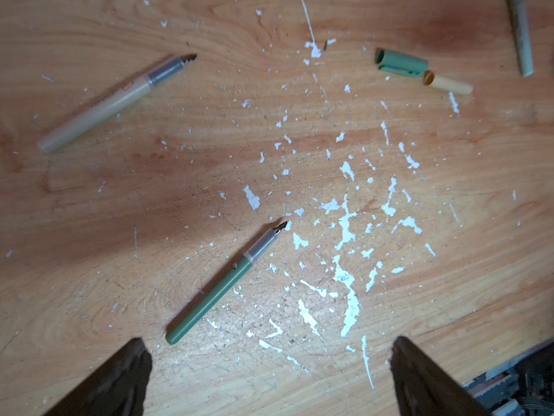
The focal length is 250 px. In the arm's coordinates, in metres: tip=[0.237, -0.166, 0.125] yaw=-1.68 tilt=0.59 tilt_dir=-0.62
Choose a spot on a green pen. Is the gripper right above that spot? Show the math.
Green pen: pixel (221, 287)
Spot straight below the gripper: (223, 283)
Gap right in the image ≈ -0.001 m
Gap up in the image ≈ -0.002 m
Image right, in the arm's axes = (cos(yaw), sin(yaw)) = (cos(-1.68), sin(-1.68)) = (-0.109, -0.994)
Image up, in the arm's axes = (-sin(yaw), cos(yaw)) = (0.994, -0.109)
Move = gap right × image right + gap up × image up = -0.001 × (-0.109, -0.994) + (-0.002) × (0.994, -0.109) = (-0.002, 0.001) m
Goal = tip + move = (0.237, -0.166) + (-0.002, 0.001) = (0.235, -0.165) m
Distance to move = √((-0.002)² + 0.001²) = 0.002 m
Lined up (within 0.02 m)? 0.002 < 0.02, so yes
